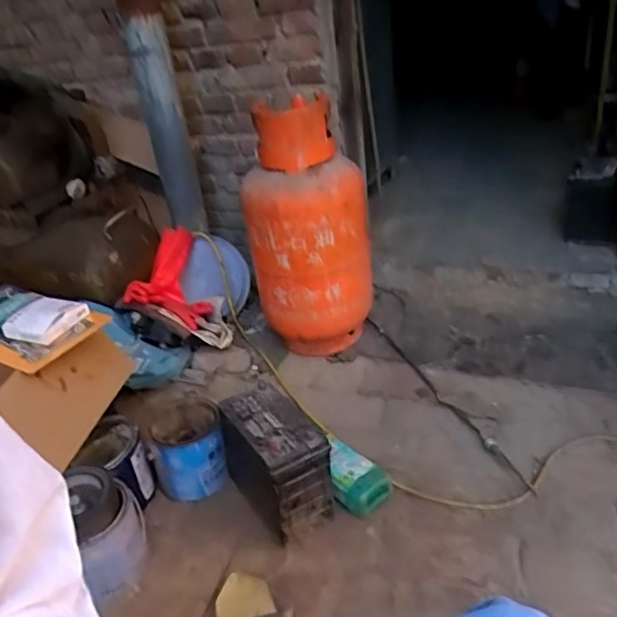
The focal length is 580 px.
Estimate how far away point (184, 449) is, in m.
1.17
